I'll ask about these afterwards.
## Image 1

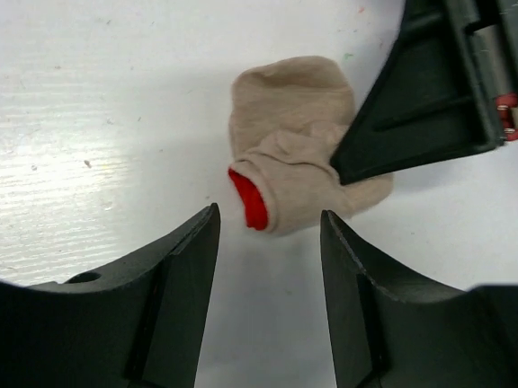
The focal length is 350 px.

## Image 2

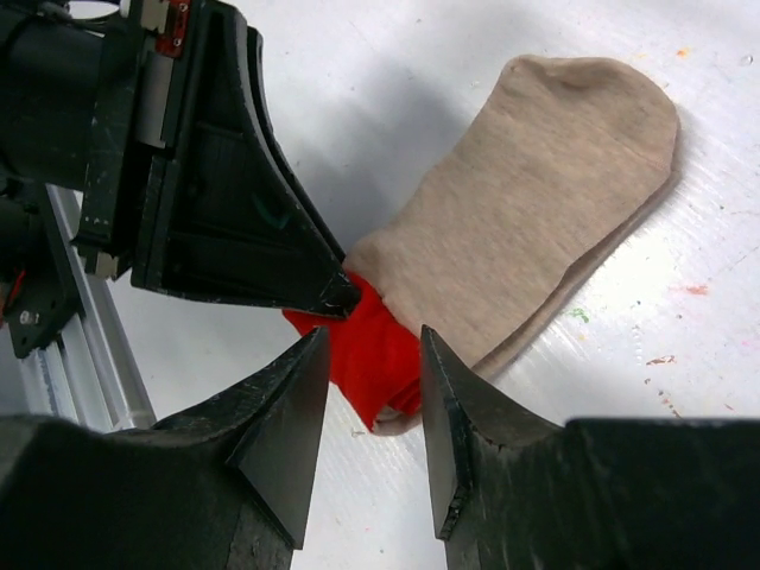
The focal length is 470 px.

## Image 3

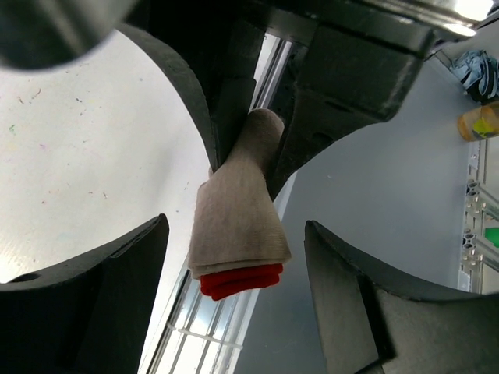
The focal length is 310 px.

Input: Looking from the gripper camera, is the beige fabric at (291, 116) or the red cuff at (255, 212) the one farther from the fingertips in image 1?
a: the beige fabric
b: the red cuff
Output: a
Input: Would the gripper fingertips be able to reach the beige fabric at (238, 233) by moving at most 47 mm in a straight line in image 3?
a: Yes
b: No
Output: a
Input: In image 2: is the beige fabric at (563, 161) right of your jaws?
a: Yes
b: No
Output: a
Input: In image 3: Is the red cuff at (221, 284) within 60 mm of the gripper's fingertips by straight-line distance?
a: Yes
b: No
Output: a
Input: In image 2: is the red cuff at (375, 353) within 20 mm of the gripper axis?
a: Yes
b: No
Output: b
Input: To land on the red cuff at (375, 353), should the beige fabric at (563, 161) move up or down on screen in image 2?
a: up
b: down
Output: b
